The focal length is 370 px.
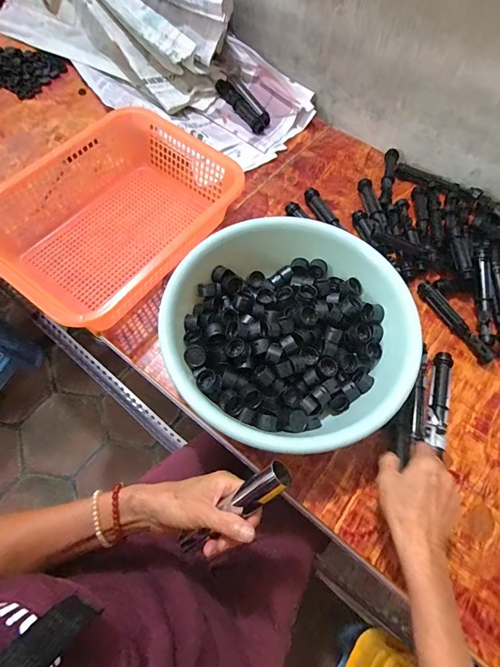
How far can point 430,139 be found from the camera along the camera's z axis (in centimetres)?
65.0

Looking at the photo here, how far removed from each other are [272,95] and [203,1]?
189 mm

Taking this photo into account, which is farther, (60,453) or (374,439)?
(60,453)

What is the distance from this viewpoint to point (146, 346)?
0.52 metres

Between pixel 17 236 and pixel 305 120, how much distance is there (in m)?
0.56

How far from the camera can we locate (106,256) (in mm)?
579

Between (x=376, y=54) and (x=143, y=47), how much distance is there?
17.52 inches

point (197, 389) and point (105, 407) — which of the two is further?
point (105, 407)

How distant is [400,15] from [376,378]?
1.803ft

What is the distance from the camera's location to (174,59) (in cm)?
67.6

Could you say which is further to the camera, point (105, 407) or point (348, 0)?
point (105, 407)

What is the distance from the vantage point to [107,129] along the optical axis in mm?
582

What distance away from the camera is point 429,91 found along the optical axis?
0.60 metres

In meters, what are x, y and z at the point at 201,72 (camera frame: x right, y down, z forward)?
(-0.094, -0.505, 0.718)

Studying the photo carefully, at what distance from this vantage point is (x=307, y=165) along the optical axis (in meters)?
0.70

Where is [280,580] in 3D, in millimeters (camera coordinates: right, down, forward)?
(41, 332, 500)

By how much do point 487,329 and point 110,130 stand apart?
65.1 centimetres

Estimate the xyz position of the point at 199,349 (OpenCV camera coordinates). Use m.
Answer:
(-0.059, 0.019, 0.432)

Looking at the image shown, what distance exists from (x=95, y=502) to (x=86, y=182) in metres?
0.49

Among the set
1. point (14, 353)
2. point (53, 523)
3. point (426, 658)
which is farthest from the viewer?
point (14, 353)

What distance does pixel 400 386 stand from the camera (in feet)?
1.34

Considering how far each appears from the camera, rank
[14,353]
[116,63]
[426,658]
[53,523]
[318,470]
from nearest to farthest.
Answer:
[426,658] < [53,523] < [318,470] < [116,63] < [14,353]

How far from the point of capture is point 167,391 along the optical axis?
499 millimetres
